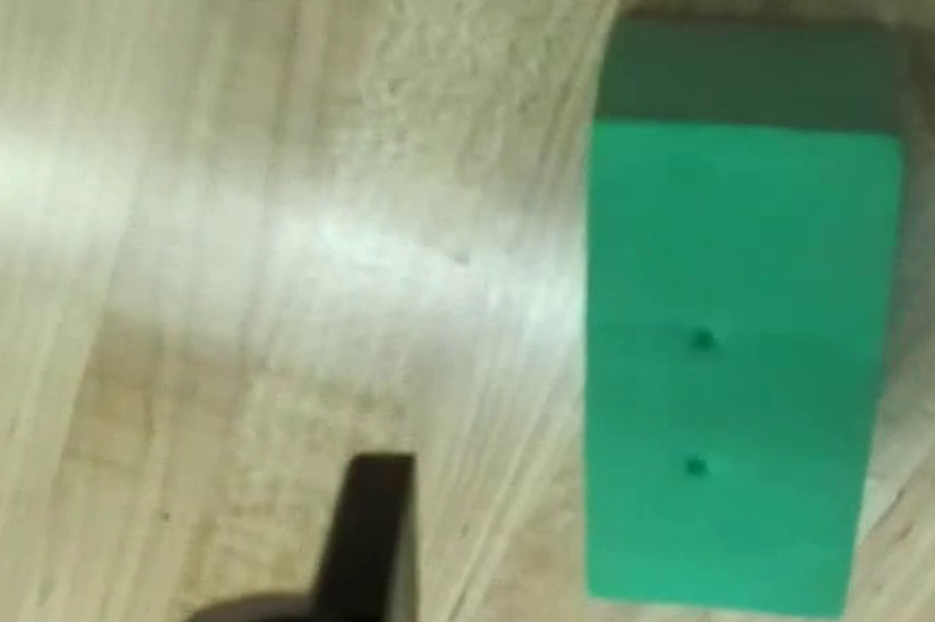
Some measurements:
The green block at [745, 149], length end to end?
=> 8.1 cm
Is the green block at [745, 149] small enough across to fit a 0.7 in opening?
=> no
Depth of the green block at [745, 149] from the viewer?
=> 16.5 cm
